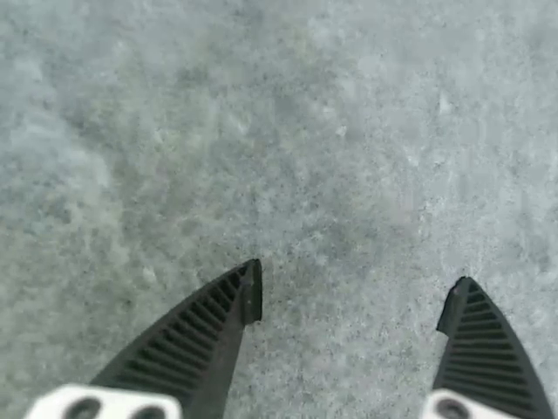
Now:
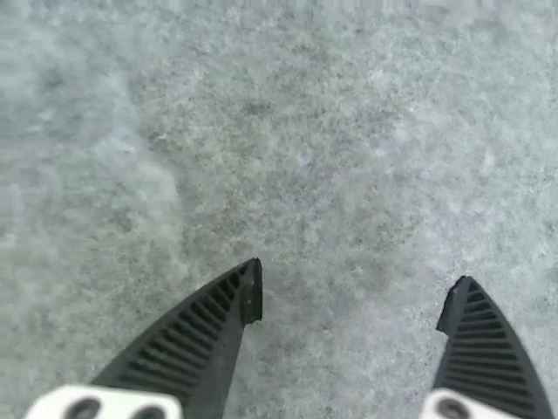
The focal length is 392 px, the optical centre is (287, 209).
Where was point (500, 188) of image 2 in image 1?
[458, 142]
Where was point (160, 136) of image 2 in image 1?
[91, 120]
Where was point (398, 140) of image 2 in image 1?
[347, 101]
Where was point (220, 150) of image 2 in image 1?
[157, 129]
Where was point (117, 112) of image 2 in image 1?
[41, 98]
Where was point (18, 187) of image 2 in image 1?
out of view
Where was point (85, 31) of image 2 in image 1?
[1, 19]
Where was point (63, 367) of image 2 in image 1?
[12, 369]
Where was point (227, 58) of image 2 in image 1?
[156, 32]
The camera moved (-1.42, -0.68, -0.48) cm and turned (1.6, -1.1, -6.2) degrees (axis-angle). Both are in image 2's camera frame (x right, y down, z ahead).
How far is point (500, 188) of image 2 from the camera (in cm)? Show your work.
In image 1: (458, 142)
Lens distortion: small
Without the rotation = (458, 142) rotated by (-1.6, 1.1, 6.2) degrees = (472, 172)
Shift in x = 472 - 500 = -28 px
Pixels from centre = 472 - 287 = 185 px
Depth = (focal length · move right - pixels from centre · move ahead) / shift = (392 · (-1.42) - 185 · (-0.48)) / (-28) = (-556.64 - (-88.8)) / (-28) = -467.84 / (-28) = 16.7 cm
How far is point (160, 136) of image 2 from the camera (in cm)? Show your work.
In image 1: (91, 120)
Lens distortion: small
Without the rotation = (91, 120) rotated by (-1.6, 1.1, 6.2) degrees = (112, 112)
Shift in x = 112 - 160 = -48 px
Pixels from centre = 112 - 287 = -175 px
Depth = (focal length · move right - pixels from centre · move ahead) / shift = (392 · (-1.42) - (-175) · (-0.48)) / (-48) = (-556.64 - 84) / (-48) = -640.64 / (-48) = 13.3 cm
